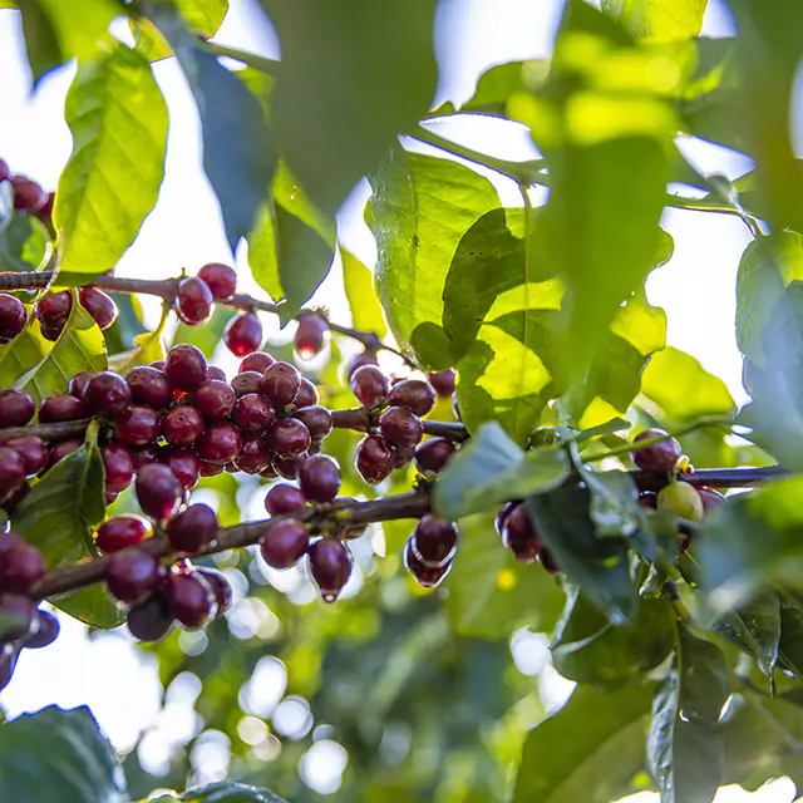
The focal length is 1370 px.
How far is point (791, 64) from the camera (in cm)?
28.9
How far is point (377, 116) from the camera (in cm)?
29.3
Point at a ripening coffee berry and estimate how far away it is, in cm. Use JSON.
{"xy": [284, 543], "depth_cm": 35.7}
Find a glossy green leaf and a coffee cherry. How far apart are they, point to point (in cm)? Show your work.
Glossy green leaf: at (109, 163), depth ≈ 40.0 cm
Coffee cherry: at (330, 567), depth ≈ 36.7 cm
Offset in the image plane ≈ 13.2 cm
Depth offset = 40.0 − 36.7 = 3.3 cm
Total distance = √(offset in the image plane² + depth offset²) = √(13.2² + 3.3²) = 13.6 cm
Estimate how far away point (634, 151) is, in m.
0.303
